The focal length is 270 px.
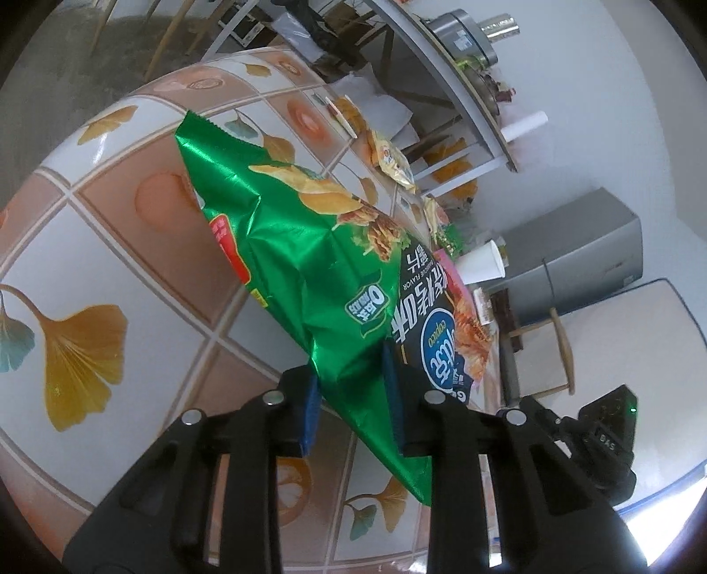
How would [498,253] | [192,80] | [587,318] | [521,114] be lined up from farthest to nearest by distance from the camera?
[587,318]
[521,114]
[498,253]
[192,80]

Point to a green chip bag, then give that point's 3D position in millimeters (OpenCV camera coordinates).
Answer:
[304, 265], at (-18, -6, 94)

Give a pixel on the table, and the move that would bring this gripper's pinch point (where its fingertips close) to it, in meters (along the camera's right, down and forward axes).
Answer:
(146, 265), offset (-0.086, -0.041, -0.043)

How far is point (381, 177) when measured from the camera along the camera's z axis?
34.7 cm

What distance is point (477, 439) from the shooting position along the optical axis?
6.1 centimetres

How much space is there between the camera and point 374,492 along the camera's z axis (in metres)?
0.13

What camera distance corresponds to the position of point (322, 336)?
0.10m

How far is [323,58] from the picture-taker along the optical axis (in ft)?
2.65

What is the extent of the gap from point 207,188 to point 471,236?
1.52 meters

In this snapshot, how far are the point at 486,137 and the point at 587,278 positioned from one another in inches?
59.69

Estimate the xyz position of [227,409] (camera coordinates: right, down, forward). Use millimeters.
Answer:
(-53, 54, 95)

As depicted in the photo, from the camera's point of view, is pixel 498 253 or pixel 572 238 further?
pixel 572 238

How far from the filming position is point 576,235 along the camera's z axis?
4.711ft

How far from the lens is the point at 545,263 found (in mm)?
1514

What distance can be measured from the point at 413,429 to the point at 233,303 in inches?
3.73

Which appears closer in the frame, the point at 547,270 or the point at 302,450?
the point at 302,450

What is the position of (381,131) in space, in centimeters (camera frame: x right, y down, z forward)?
(13.3, -76.0, 123.0)

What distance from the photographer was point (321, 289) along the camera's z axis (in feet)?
0.33

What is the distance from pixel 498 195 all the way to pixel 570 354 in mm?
1412
